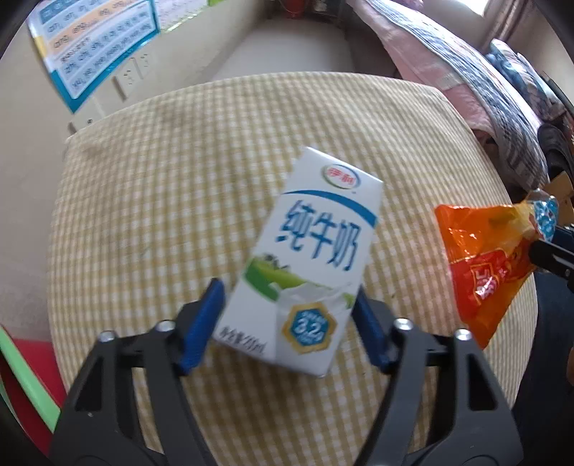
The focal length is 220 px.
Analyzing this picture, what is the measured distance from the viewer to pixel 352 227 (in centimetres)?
10.4

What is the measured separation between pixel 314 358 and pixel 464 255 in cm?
10.4

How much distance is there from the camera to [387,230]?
0.482ft

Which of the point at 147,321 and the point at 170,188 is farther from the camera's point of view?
the point at 170,188

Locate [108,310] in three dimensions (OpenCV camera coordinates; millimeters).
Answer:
(-121, 59, 106)

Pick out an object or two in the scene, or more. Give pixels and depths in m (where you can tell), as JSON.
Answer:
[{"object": "bag", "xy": [484, 258]}, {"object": "checked tablecloth", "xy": [179, 179], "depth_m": 0.147}]

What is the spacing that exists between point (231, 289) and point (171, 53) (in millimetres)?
820

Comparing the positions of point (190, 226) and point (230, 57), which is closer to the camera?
point (190, 226)

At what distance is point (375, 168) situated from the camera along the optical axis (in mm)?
165

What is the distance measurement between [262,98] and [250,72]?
3.286ft

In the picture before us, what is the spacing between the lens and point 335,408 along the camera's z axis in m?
0.10

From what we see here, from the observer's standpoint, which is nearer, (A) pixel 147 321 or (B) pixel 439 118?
(A) pixel 147 321

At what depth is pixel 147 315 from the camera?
4.35 inches

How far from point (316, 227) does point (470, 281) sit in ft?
0.33

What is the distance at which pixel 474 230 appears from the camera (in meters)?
0.10

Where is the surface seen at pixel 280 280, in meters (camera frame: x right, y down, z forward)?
(-0.002, 0.023, 0.091)

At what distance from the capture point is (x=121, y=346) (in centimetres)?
5.7

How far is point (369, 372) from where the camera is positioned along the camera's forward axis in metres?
0.11
